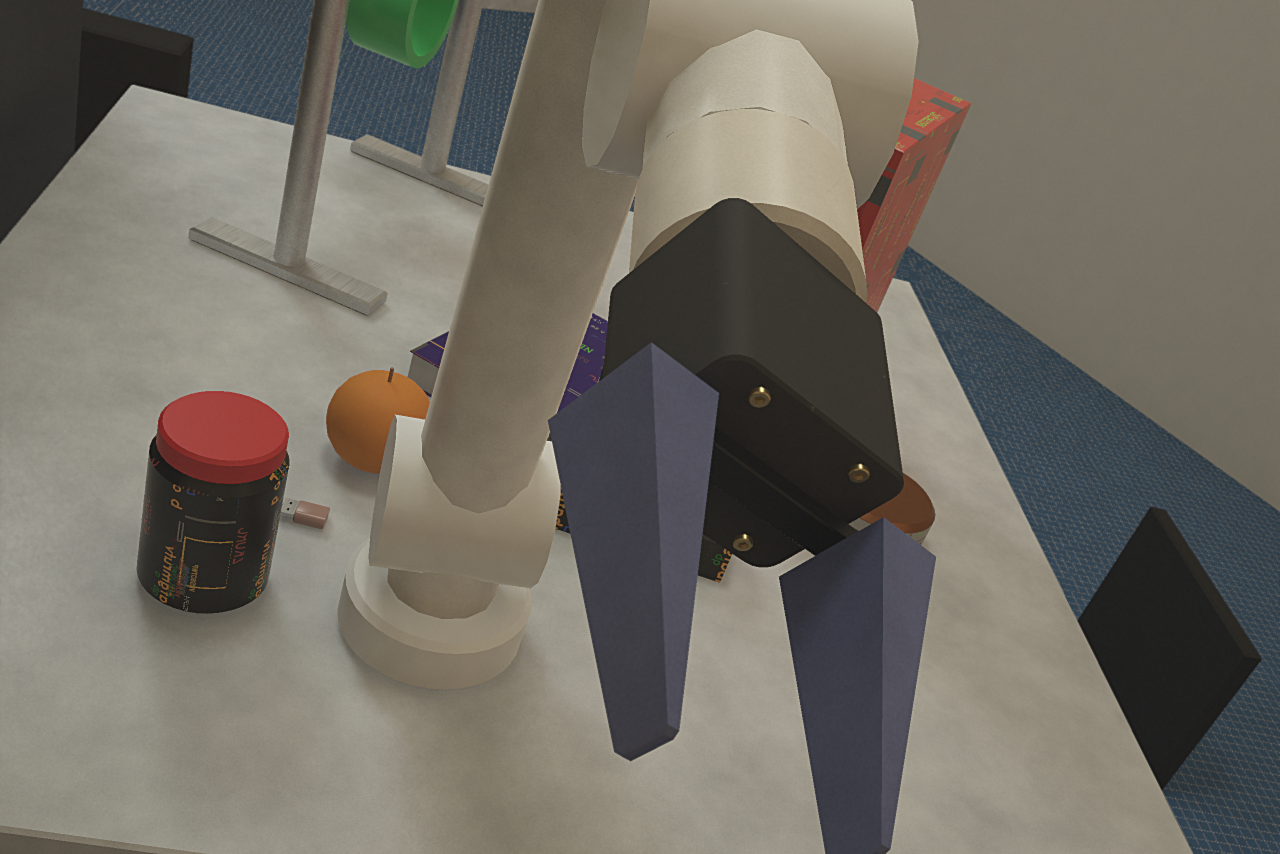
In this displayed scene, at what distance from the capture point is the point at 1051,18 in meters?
3.450

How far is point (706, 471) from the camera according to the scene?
0.258 meters

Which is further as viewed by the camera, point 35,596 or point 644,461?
point 35,596

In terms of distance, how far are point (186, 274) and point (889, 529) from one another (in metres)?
0.794

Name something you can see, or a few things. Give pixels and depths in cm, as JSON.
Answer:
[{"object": "jar", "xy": [212, 501], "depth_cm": 64.2}]

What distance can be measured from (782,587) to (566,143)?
258 millimetres

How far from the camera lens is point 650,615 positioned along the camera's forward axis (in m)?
0.234

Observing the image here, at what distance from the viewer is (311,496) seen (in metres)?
0.797

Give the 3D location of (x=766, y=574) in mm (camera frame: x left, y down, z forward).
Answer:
(-86, 101, 870)

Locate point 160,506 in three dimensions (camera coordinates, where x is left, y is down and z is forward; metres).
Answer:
(0.245, 0.041, 0.651)

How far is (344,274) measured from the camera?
3.323 feet

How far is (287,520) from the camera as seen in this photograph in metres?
0.772

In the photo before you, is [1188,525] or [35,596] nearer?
[35,596]

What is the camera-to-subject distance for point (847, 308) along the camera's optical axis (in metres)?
0.325

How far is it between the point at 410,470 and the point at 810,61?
33.3 cm

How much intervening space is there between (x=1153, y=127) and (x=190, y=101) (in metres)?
2.732

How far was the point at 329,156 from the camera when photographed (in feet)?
3.980

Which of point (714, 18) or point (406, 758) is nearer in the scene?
point (714, 18)
